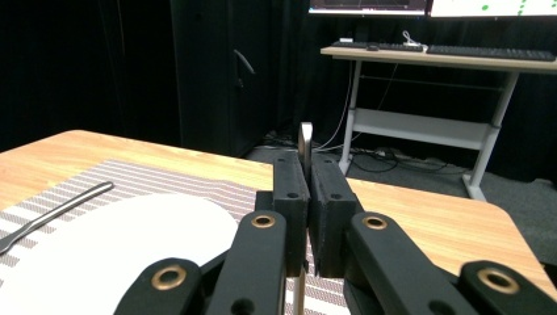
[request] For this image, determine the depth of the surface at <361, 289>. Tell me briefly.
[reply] The surface at <361, 289> sits about 7.0 cm away.
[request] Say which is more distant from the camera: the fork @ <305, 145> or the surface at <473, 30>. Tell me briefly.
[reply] The surface at <473, 30>.
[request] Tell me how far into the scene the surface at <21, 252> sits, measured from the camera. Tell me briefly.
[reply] Its depth is about 29.4 cm.
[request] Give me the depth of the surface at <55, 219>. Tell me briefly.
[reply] 34.2 cm.
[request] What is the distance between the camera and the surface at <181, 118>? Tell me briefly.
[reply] It's 145.3 cm away.
